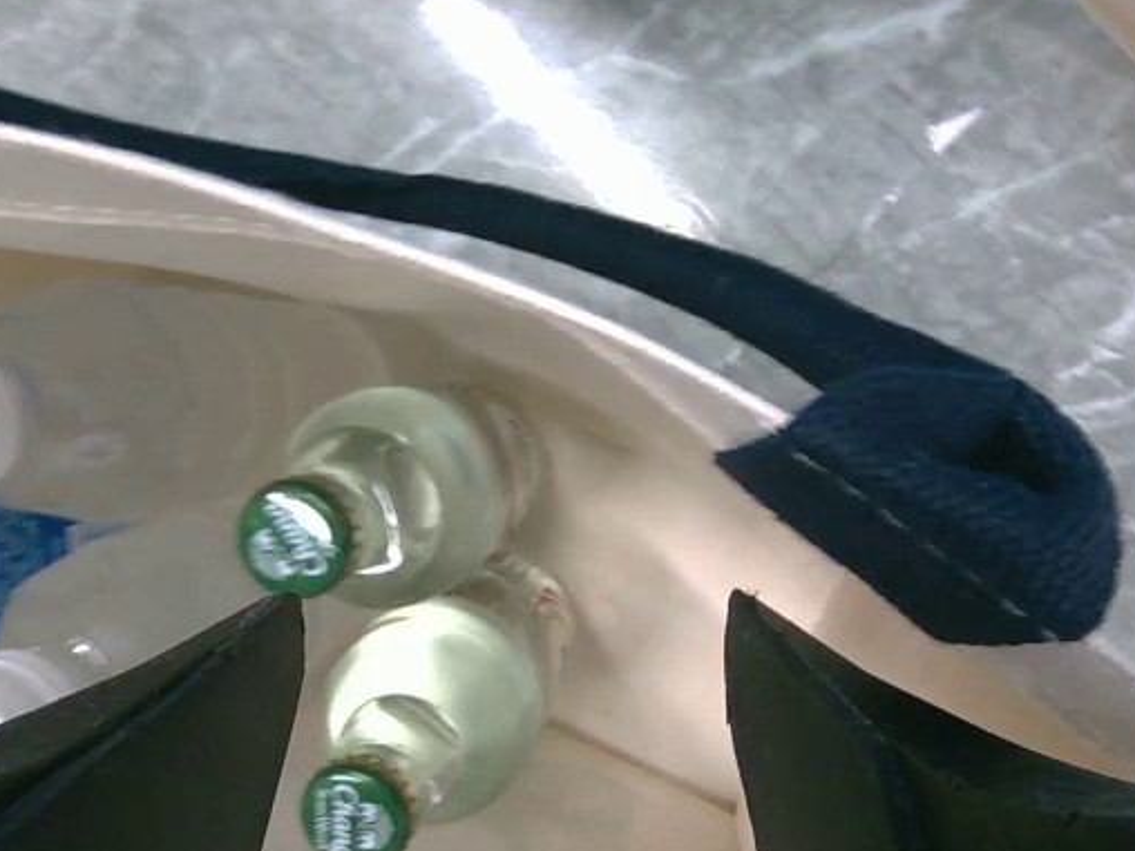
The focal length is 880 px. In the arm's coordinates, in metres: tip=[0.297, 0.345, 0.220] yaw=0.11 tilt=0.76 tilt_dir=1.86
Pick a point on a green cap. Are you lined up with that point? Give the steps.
Green cap: at (356, 816)
Spot straight below the gripper: (620, 482)
Gap right in the image ≈ -0.045 m
Gap up in the image ≈ -0.059 m
Image right, in the arm's axes = (cos(yaw), sin(yaw)) = (cos(0.11), sin(0.11)) = (0.994, 0.110)
Image up, in the arm's axes = (-sin(yaw), cos(yaw)) = (-0.110, 0.994)
Move = gap right · image right + gap up · image up = -0.045 · (0.994, 0.110) + (-0.059) · (-0.110, 0.994) = (-0.038, -0.064) m
Goal = tip + move = (0.297, 0.345) + (-0.038, -0.064) = (0.259, 0.281) m
Length of the move = √((-0.038)² + (-0.064)²) = 0.074 m
Lined up (within 0.02 m)? 0.074 ≥ 0.02, so no
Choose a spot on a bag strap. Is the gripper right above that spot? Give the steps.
Bag strap: at (932, 470)
Spot straight below the gripper: (620, 482)
Gap right in the image ≈ 0.055 m
Gap up in the image ≈ 0.029 m
Image right, in the arm's axes = (cos(yaw), sin(yaw)) = (cos(0.11), sin(0.11)) = (0.994, 0.110)
Image up, in the arm's axes = (-sin(yaw), cos(yaw)) = (-0.110, 0.994)
Move = gap right · image right + gap up · image up = 0.055 · (0.994, 0.110) + 0.029 · (-0.110, 0.994) = (0.051, 0.035) m
Goal = tip + move = (0.297, 0.345) + (0.051, 0.035) = (0.348, 0.380) m
Length of the move = √(0.051² + 0.035²) = 0.062 m
Lined up (within 0.02 m)? 0.062 ≥ 0.02, so no
